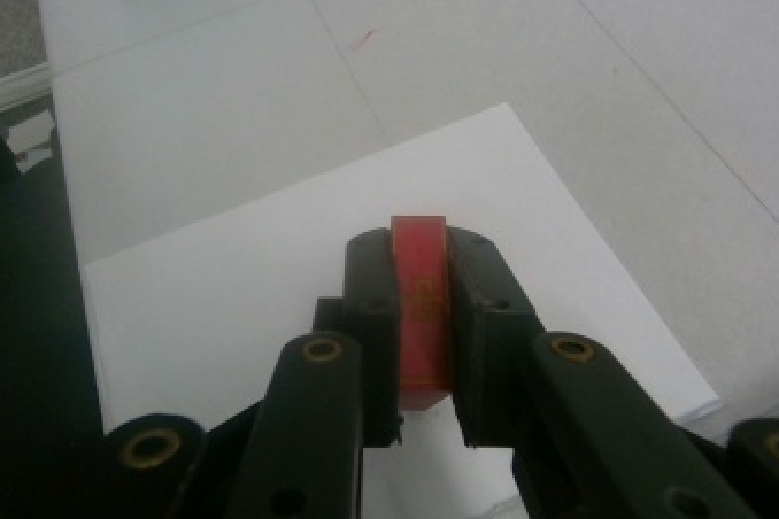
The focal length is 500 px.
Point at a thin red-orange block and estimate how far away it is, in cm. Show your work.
Location: (417, 233)
Endpoints: (418, 216), (425, 406)
Size in the image = sqrt((425 - 418)**2 + (406 - 216)**2) = 190 px
True size ~ 3.8 cm
Distance = focal length * true size / size in the image = 500 * 3.8 / 190 = 10.0 cm
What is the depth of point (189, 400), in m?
0.134
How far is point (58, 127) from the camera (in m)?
0.181
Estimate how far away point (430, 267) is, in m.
0.098
